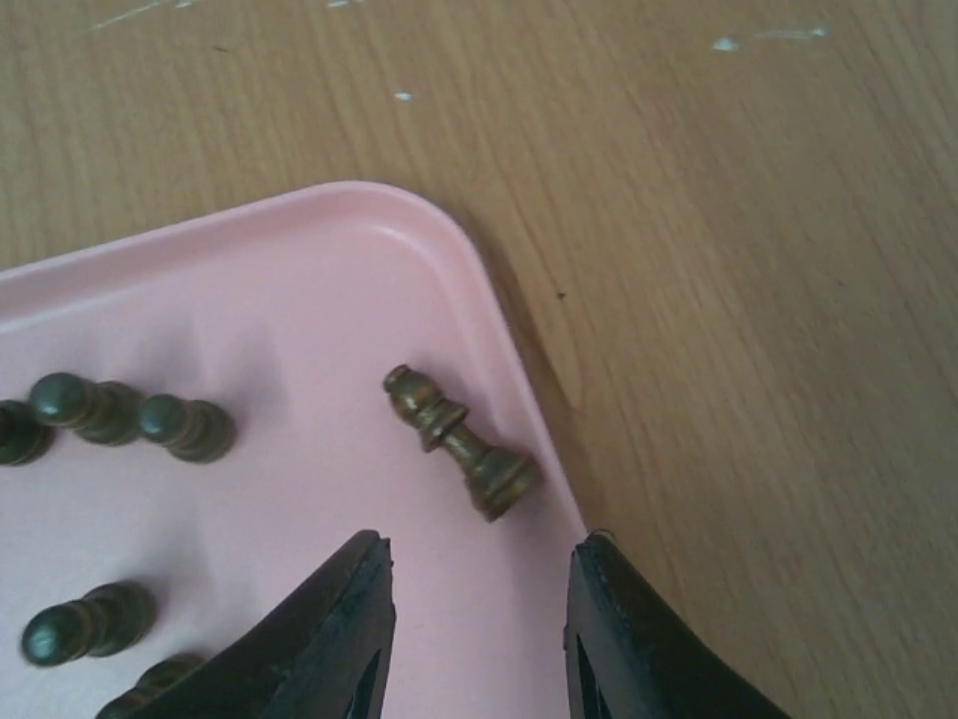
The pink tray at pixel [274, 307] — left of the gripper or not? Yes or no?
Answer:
yes
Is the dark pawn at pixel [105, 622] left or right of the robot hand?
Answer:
left
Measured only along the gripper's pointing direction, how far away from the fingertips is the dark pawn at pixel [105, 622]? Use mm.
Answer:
around 10mm
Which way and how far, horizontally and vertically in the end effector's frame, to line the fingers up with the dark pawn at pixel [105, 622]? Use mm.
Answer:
left by 77mm, down by 28mm
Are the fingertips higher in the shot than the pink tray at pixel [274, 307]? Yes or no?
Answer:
no
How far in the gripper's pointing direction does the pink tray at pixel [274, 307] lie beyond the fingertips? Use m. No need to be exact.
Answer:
around 0.07m
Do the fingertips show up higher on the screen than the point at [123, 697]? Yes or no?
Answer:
yes
